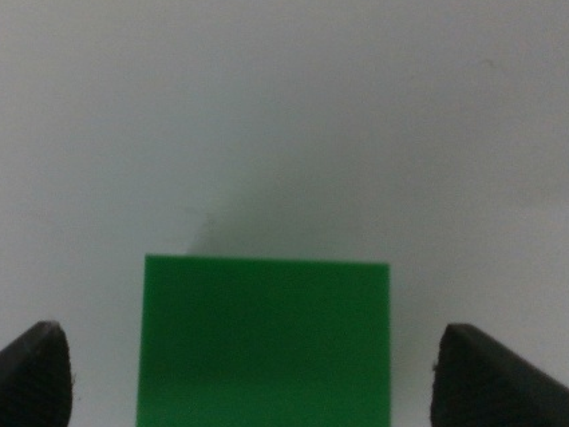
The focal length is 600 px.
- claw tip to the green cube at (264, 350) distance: 1.6 centimetres.
